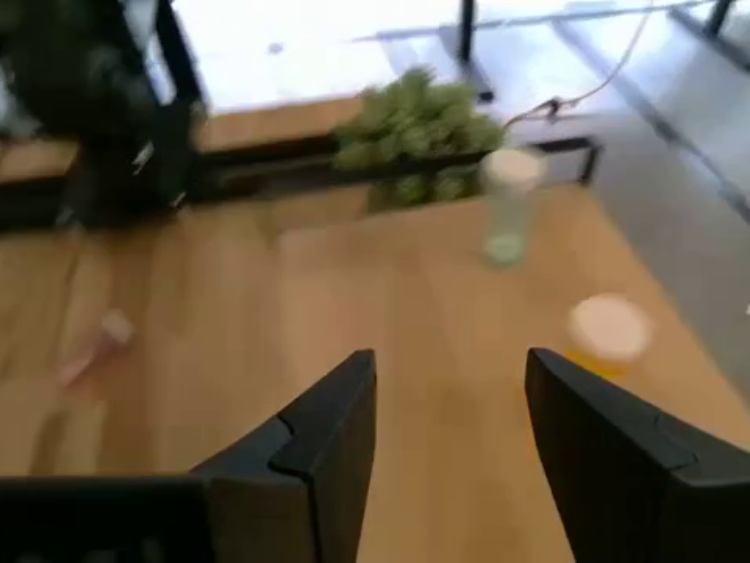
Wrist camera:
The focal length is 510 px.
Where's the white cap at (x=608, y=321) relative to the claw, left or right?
Easy: right.
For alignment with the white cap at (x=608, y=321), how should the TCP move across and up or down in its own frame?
It's 2.3 in right and 0.8 in down.
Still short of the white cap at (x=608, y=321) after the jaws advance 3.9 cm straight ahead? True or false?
true
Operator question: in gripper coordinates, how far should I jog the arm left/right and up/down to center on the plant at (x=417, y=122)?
Shift 0.2 in left and 1.3 in up.
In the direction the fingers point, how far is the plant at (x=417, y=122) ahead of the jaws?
Estimated 13.1 in.
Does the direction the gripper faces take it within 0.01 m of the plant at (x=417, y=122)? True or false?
false
